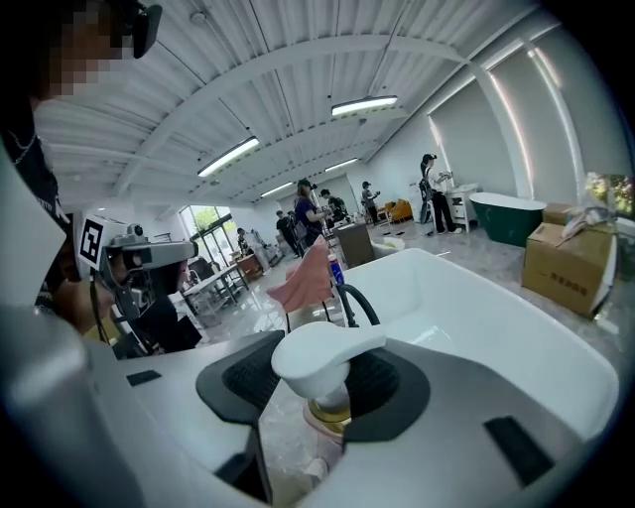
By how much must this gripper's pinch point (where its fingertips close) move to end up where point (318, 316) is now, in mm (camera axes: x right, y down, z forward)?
(51, 685, 1682)

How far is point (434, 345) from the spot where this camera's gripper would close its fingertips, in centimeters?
110.3

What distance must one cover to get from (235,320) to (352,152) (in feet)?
18.347

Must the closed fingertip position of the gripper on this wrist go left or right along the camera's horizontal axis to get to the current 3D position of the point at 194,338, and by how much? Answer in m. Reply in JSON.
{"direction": "left", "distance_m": 1.636}

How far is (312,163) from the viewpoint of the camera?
443.2 centimetres

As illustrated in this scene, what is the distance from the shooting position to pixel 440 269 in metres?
0.823

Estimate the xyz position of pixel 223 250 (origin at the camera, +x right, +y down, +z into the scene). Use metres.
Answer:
(-3.329, -0.230, 4.942)

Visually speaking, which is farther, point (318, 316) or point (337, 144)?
point (337, 144)

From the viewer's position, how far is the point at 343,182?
4.906 metres

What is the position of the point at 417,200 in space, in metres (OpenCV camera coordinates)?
(2.906, -1.599, 3.645)

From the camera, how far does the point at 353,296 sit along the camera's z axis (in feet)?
1.366

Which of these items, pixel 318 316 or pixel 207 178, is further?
pixel 207 178

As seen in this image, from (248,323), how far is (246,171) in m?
3.437

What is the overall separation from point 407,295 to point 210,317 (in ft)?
10.788

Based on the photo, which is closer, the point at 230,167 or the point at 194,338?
the point at 194,338

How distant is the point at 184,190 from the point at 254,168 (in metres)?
1.754

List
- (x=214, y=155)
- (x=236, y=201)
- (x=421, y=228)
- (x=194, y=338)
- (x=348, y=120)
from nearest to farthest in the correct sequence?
(x=194, y=338)
(x=214, y=155)
(x=348, y=120)
(x=421, y=228)
(x=236, y=201)

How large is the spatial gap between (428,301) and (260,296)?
2898 millimetres

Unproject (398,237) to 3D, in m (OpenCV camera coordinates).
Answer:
(1.961, -0.455, 3.258)

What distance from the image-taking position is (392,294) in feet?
3.701

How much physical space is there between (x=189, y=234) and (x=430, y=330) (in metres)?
7.179

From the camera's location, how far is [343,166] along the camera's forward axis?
4804 millimetres

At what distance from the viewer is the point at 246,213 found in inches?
192.01

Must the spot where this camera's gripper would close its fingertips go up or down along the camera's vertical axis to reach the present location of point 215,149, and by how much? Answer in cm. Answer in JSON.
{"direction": "up", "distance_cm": 189.0}

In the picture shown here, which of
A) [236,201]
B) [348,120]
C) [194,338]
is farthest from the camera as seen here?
[236,201]

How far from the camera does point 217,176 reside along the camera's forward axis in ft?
9.254

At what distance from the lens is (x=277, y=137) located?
243.9cm
